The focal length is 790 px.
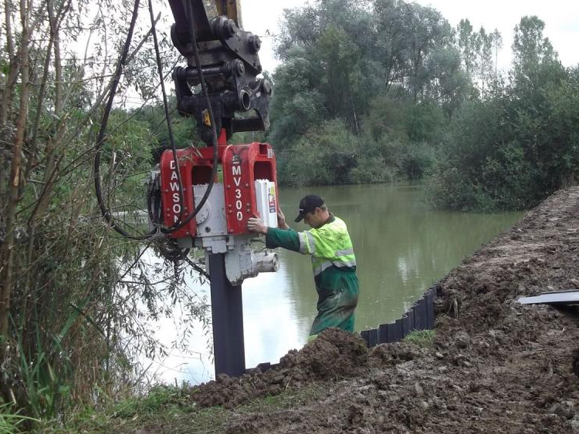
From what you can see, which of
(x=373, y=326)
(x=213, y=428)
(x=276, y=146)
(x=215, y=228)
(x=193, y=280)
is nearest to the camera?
(x=213, y=428)

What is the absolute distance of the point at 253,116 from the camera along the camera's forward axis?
5.41 meters

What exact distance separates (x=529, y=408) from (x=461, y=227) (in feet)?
66.1

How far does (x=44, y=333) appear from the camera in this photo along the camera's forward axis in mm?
4738

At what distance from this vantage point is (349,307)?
6.28 meters

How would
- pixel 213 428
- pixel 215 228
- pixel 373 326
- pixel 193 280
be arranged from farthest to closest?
pixel 373 326
pixel 193 280
pixel 215 228
pixel 213 428

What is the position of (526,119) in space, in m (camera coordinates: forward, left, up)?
(28.46, -8.73, 3.62)

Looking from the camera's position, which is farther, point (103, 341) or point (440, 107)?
point (440, 107)

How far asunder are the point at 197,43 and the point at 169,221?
1.14m

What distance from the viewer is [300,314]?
1122cm

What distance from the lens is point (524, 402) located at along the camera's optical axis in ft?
14.8

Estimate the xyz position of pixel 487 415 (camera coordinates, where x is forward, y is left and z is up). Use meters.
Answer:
(4.31, -1.10, -1.10)

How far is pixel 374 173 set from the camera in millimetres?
42372

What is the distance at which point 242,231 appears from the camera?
501cm

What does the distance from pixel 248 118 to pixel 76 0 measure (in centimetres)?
142

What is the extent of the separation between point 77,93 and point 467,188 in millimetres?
25261

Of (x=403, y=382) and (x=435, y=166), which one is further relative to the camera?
(x=435, y=166)

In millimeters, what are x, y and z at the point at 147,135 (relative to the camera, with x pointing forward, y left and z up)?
(6982, 1229, 716)

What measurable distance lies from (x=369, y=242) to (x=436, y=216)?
889cm

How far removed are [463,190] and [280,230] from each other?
24.9 metres

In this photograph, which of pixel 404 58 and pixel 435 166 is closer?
pixel 435 166

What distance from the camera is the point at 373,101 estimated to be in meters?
43.6

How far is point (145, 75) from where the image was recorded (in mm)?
6438
